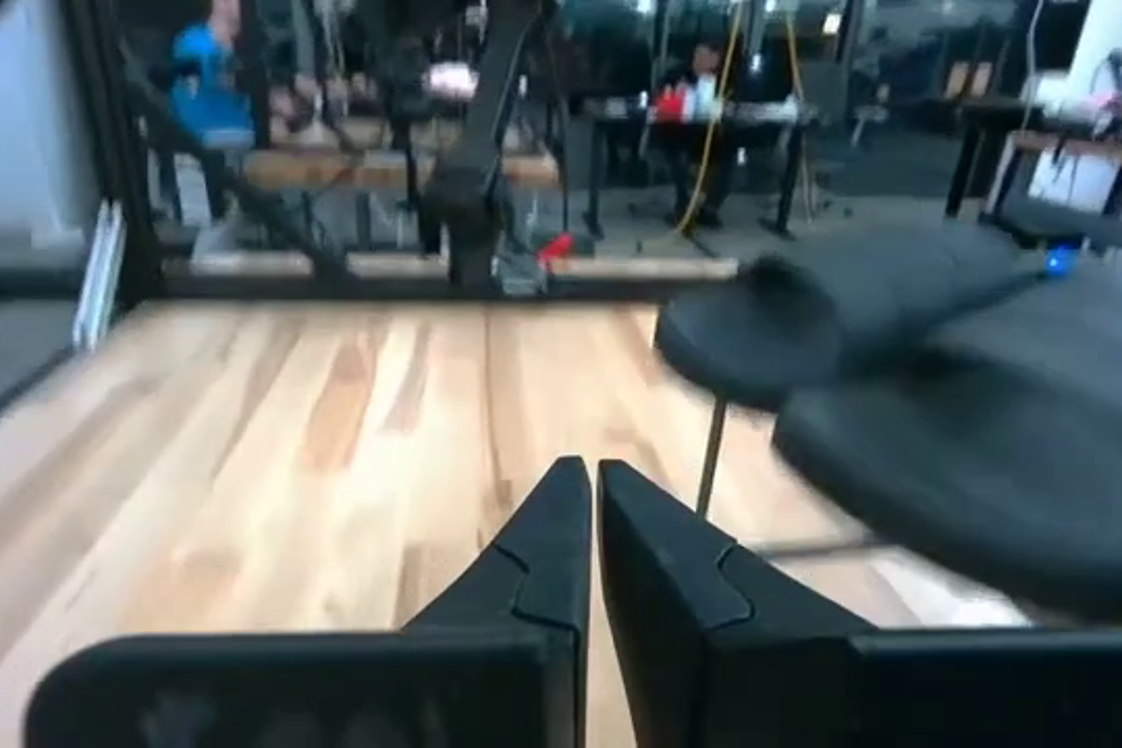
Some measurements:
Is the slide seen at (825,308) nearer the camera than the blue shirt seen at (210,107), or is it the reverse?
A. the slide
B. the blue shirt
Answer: A.
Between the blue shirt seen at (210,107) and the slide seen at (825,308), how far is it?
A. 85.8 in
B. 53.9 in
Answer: A.
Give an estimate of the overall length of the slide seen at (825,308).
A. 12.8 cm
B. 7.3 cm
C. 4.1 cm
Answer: A.
